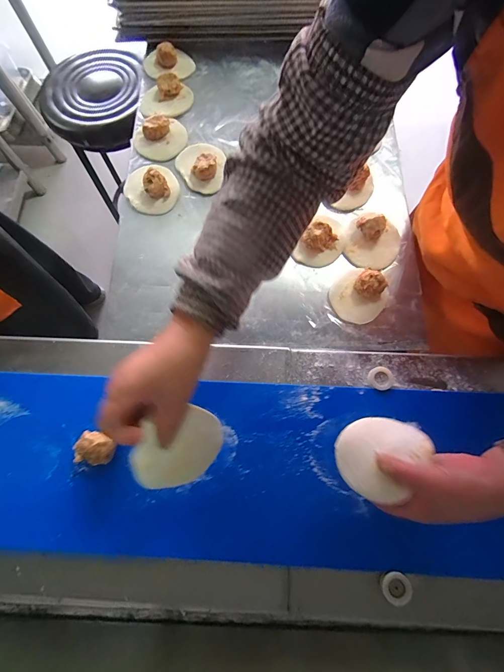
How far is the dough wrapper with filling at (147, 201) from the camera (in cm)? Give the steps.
Endpoints: (123, 190), (180, 190)
Actual span ≈ 9.7 cm
Apparent span = 180 - 123 = 57 px
Focal length ≈ 320 px
Depth = focal length × actual span / apparent span = 320 × 9.7 / 57 = 54.5 cm
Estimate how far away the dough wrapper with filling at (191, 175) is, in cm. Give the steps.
Endpoints: (202, 143), (202, 195)
Actual span ≈ 9.1 cm
Apparent span = 195 - 143 = 52 px
Depth = focal length × actual span / apparent span = 320 × 9.1 / 52 = 56.0 cm
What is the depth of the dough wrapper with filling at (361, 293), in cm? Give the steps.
Endpoints: (328, 296), (389, 296)
Actual span ≈ 9.0 cm
Apparent span = 389 - 328 = 61 px
Depth = focal length × actual span / apparent span = 320 × 9.0 / 61 = 47.2 cm
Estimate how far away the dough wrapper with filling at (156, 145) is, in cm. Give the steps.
Endpoints: (132, 139), (188, 139)
Actual span ≈ 9.8 cm
Apparent span = 188 - 132 = 56 px
Depth = focal length × actual span / apparent span = 320 × 9.8 / 56 = 56.0 cm
